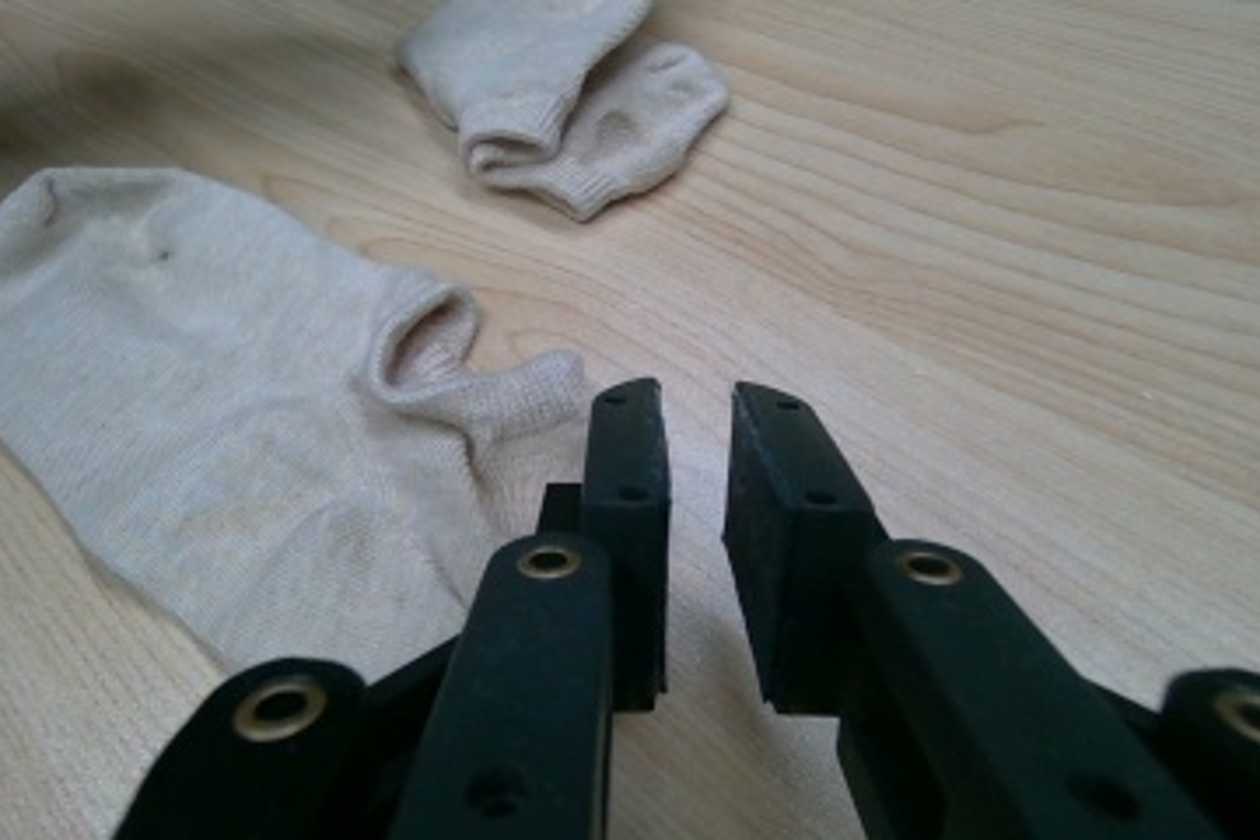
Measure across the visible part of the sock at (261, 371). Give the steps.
Real size ≈ 8.1 cm
Opposite edges: (115, 568), (350, 254)
Size in the image = sqrt((350 - 115)^2 + (568 - 254)^2) = 392 px
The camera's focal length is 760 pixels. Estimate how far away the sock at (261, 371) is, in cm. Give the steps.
Depth = focal length * real size / size in the image = 760 * 8.1 / 392 = 15.7 cm
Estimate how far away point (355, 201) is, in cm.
19.4
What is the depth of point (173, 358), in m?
0.165
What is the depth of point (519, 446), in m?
0.143
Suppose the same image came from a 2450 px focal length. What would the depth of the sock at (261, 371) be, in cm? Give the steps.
Depth = focal length * real size / size in the image = 2450 * 8.1 / 392 = 50.6 cm
